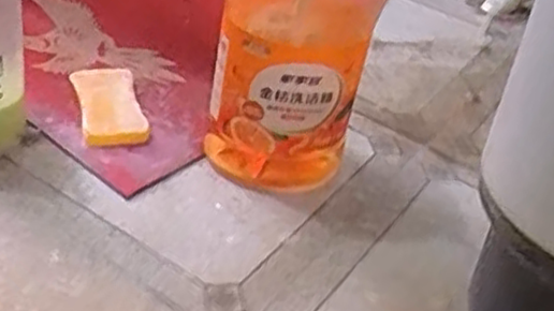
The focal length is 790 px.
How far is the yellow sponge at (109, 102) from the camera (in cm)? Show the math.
Endpoints: (101, 68), (120, 145)
Actual size ~ 7.1 cm
Size in pixels = sqrt((120 - 101)**2 + (145 - 68)**2) = 79 px
Depth = focal length * actual size / size in pixels = 790 * 7.1 / 79 = 71.0 cm
